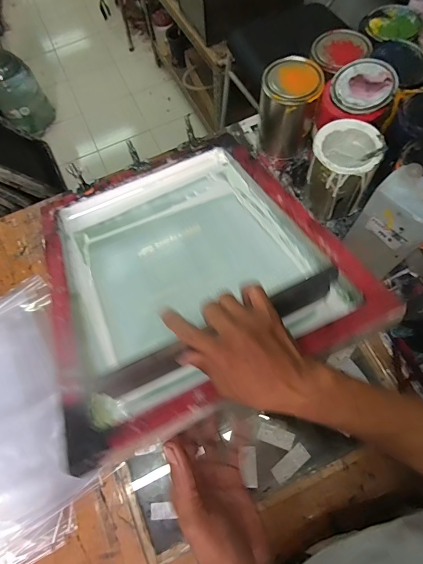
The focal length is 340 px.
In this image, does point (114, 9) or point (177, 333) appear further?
point (114, 9)

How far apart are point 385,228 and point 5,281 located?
2.204ft

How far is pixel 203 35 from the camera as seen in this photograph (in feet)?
3.845

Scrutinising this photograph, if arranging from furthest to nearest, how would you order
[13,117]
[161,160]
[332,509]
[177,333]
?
1. [13,117]
2. [161,160]
3. [332,509]
4. [177,333]

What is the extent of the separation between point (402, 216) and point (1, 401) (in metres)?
0.679

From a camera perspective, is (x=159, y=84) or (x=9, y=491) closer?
(x=9, y=491)

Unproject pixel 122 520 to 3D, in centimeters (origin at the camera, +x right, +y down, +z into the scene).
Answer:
(-13.1, 35.0, 49.9)

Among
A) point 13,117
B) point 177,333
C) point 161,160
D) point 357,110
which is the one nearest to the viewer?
point 177,333

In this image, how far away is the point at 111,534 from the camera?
0.491 m

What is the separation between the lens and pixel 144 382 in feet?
1.314

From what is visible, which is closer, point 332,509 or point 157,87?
point 332,509

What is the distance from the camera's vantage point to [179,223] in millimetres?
598

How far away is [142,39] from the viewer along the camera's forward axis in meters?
1.851

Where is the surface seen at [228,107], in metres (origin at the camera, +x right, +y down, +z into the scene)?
(0.058, -0.591, 1.152)

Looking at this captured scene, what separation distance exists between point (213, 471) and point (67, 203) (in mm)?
536

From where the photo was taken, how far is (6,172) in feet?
4.353

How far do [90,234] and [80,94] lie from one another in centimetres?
156.2

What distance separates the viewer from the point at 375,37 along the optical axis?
0.611 meters

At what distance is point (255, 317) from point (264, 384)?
0.064 m

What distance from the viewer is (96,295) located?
52.0cm

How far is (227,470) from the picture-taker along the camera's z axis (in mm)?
359

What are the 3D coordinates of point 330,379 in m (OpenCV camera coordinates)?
(0.115, 0.094, 0.328)

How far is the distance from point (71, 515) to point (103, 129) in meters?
1.713
